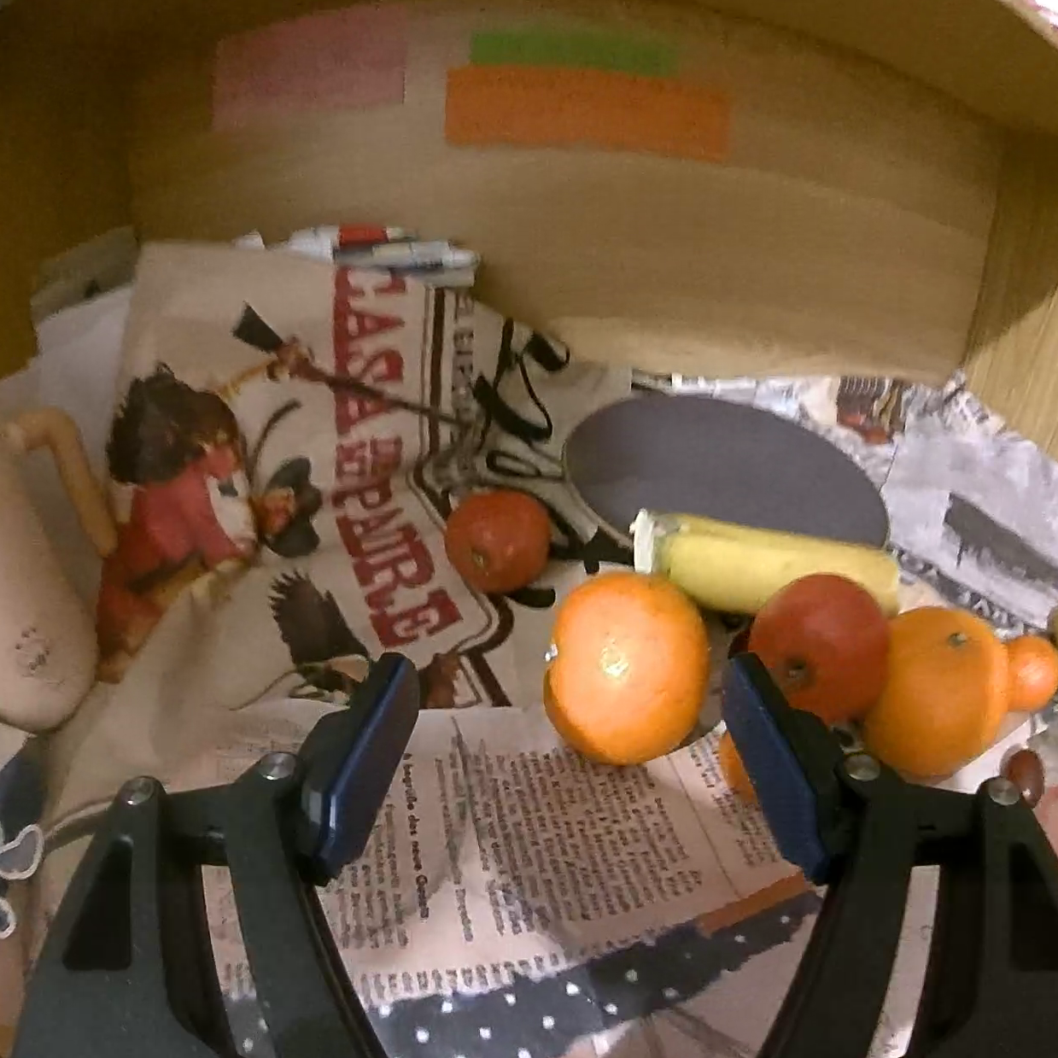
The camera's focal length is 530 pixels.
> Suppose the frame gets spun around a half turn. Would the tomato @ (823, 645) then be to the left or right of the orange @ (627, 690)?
Left
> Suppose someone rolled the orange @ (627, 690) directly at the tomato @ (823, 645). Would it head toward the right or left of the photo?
Right
